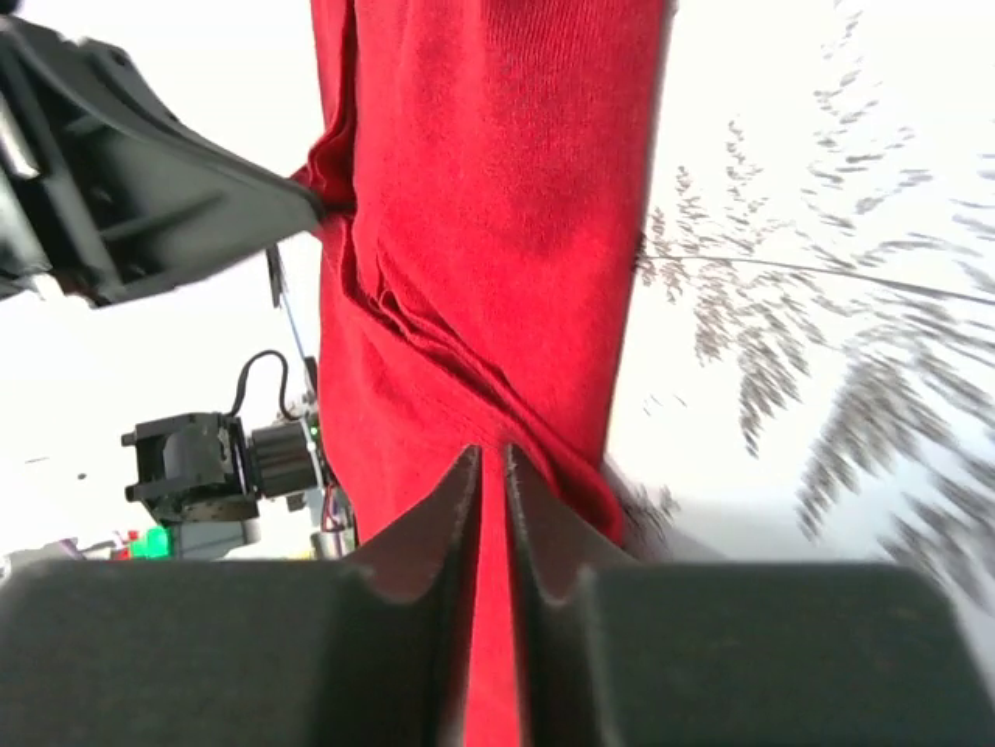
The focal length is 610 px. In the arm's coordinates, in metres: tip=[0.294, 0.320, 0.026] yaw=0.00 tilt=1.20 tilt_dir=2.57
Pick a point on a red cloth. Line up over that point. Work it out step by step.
Red cloth: at (488, 123)
Spot straight below the gripper: (495, 458)
Gap right in the picture ~ 0.005 m
Gap up in the picture ~ 0.075 m
Picture right, in the arm's axes = (cos(yaw), sin(yaw)) = (cos(0.00), sin(0.00)) = (1.000, 0.000)
Picture up, in the arm's axes = (-sin(yaw), cos(yaw)) = (0.000, 1.000)
Move = gap right * picture right + gap up * picture up = 0.005 * (1.000, 0.000) + 0.075 * (0.000, 1.000) = (0.005, 0.075) m
Goal = tip + move = (0.294, 0.320) + (0.005, 0.075) = (0.299, 0.395) m
Length of the move = sqrt(0.005**2 + 0.075**2) = 0.075 m
Lined up to begin with (within 0.02 m)? 0.075 >= 0.02, so no
